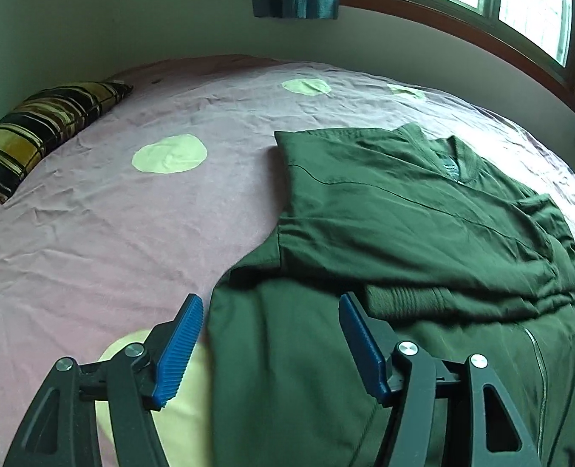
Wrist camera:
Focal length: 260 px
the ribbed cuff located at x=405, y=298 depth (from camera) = 6.5 in
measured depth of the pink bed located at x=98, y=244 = 7.7 in
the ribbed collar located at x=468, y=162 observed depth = 13.2 in
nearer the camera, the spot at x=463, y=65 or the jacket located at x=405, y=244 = The jacket located at x=405, y=244
